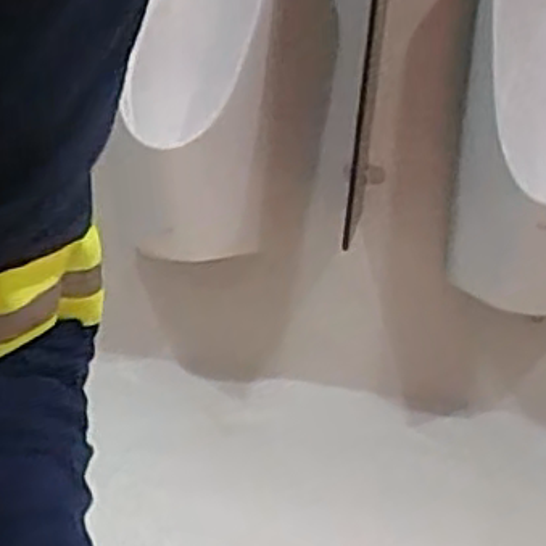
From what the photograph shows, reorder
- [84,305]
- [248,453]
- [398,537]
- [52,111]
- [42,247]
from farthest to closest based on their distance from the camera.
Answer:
[248,453]
[398,537]
[84,305]
[42,247]
[52,111]

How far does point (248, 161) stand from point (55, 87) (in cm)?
186.5

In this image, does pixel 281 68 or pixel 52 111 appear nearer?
pixel 52 111

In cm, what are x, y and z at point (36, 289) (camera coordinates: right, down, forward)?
(-8.7, 0.6, 35.6)

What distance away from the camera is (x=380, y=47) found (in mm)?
2101

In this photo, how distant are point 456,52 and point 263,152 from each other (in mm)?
468

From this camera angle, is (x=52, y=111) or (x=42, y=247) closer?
(x=52, y=111)

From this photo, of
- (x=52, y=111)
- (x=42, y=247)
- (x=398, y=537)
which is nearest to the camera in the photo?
(x=52, y=111)

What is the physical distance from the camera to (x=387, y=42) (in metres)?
2.09

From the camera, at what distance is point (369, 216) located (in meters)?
2.21

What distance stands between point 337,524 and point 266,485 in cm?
20.4

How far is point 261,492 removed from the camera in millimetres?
2173

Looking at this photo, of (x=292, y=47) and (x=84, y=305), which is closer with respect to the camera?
(x=84, y=305)

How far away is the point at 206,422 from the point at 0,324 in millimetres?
2025

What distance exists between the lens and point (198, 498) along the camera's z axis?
7.018 feet

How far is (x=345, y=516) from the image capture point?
211.3 cm

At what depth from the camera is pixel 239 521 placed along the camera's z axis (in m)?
2.09

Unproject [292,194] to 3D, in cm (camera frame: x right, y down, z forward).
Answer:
(4.5, -17.7, 216.3)

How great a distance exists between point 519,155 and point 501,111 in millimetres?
93

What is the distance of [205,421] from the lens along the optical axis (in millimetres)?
2347

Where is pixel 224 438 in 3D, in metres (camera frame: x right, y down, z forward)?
(-0.120, 0.411, 2.324)

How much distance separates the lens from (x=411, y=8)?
2.06 m

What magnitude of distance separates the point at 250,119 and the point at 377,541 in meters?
0.97
